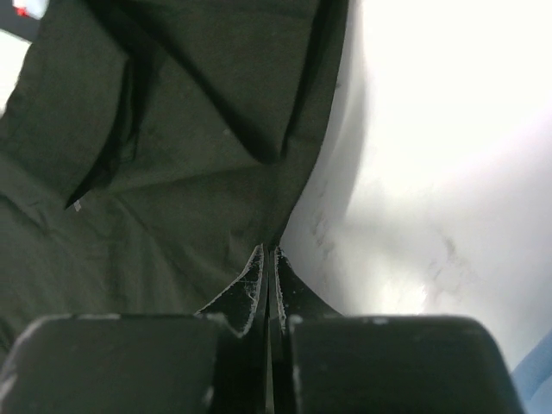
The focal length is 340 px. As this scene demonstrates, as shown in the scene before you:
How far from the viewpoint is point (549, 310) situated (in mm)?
123

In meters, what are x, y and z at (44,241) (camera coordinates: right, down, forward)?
(-0.220, 0.032, 0.319)

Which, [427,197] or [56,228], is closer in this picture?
[427,197]

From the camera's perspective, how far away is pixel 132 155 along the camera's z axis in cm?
21.0

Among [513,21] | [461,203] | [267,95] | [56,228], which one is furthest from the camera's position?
[56,228]

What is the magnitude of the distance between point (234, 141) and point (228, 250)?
68mm

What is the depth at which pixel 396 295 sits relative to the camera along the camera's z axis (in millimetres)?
154

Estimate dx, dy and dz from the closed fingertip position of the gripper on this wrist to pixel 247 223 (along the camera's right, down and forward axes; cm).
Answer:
(-1.3, -1.2, 3.6)

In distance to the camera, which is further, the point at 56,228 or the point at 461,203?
the point at 56,228

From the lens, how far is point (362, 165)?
14.9 centimetres

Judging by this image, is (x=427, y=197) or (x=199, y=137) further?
(x=199, y=137)

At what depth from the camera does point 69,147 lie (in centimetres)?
20.2

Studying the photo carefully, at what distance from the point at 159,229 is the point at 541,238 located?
0.664 feet

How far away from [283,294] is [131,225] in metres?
0.184

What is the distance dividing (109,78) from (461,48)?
0.161 metres

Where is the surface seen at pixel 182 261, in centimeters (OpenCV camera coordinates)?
(-6.1, 3.6, 22.3)

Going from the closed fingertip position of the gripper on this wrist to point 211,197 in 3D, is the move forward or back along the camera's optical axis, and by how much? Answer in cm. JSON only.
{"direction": "forward", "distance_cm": 4.3}

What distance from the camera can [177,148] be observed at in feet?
0.608

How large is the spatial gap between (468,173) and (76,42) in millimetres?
196

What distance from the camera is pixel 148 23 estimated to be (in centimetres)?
17.0

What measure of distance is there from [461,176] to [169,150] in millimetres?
146

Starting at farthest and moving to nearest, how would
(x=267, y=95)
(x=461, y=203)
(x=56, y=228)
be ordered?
(x=56, y=228), (x=267, y=95), (x=461, y=203)

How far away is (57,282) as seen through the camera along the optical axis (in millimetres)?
328

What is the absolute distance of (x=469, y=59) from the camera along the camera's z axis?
0.119m

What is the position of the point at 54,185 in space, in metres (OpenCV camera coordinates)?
(-0.137, -0.014, 0.209)

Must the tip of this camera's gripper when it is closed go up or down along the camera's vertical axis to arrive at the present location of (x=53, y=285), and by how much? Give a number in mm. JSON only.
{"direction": "down", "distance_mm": 56}

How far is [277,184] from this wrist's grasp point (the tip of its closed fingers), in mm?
38
